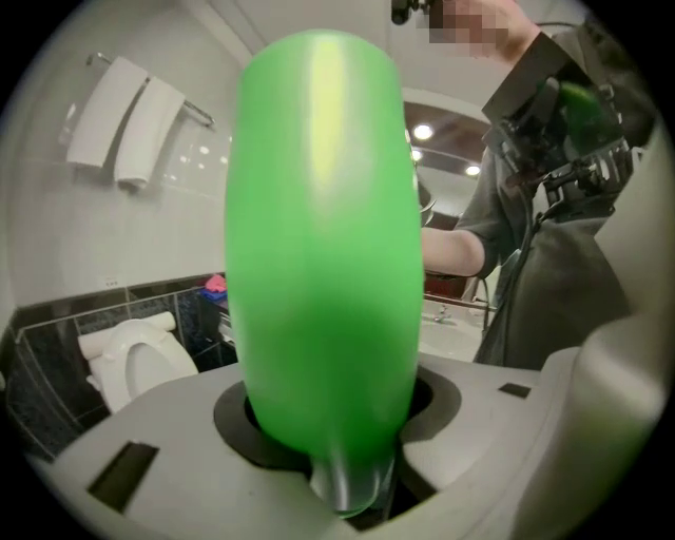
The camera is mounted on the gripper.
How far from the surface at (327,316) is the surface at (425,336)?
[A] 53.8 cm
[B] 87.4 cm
B
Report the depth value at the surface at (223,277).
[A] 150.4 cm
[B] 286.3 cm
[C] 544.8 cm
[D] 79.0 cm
D
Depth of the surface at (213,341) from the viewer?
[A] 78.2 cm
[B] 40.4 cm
A
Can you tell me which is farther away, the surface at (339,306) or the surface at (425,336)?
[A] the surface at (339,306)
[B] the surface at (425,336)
B
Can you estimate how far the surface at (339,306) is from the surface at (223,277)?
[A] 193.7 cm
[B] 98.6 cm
B
